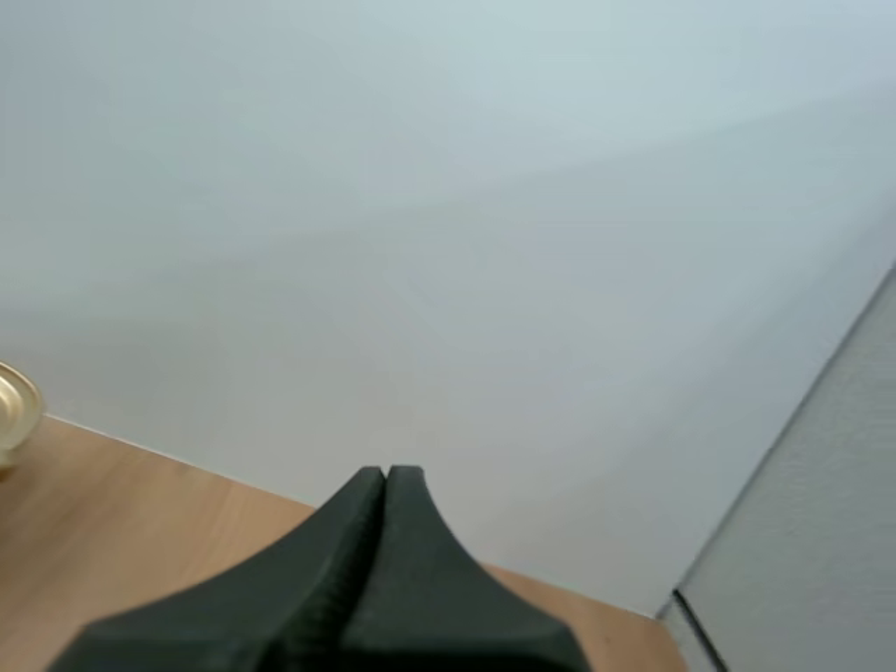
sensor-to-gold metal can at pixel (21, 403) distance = 39.7 centimeters
